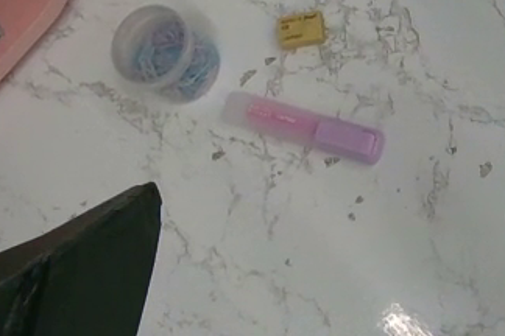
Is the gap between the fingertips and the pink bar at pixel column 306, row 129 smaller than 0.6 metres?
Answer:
Yes.
